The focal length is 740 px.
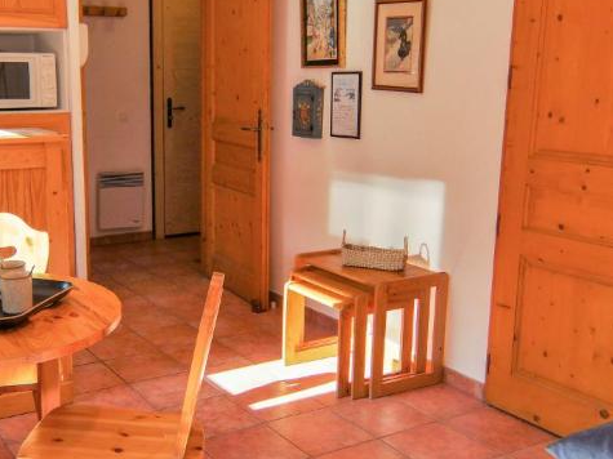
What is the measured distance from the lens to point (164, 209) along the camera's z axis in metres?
6.26

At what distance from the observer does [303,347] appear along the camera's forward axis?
370 cm

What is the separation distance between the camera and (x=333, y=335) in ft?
13.4

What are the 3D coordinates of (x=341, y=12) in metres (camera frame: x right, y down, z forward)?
(0.17, -1.13, 3.89)

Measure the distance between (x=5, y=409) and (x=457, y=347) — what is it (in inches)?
79.3

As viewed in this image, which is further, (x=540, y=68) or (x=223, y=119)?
(x=223, y=119)

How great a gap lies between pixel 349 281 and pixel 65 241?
1.27 meters

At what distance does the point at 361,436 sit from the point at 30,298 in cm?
164

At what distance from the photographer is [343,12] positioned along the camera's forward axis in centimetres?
388

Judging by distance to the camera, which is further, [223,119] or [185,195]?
[185,195]

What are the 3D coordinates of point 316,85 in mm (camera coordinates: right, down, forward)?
(45, -797, 4137)

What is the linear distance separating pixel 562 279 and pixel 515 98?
2.39ft

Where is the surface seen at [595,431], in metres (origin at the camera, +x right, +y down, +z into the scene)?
(0.66, 0.47, 1.86)

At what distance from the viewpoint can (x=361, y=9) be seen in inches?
149

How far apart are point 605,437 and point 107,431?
1.19 meters

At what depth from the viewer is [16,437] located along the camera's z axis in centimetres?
284

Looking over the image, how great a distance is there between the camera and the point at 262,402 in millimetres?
3263

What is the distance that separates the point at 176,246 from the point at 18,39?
226cm

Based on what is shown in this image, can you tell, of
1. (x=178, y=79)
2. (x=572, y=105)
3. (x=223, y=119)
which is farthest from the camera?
(x=178, y=79)

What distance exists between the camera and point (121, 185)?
594 centimetres

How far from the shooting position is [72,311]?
1876 millimetres

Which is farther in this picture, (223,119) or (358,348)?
(223,119)

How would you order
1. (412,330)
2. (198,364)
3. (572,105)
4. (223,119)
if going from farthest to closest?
(223,119), (412,330), (572,105), (198,364)
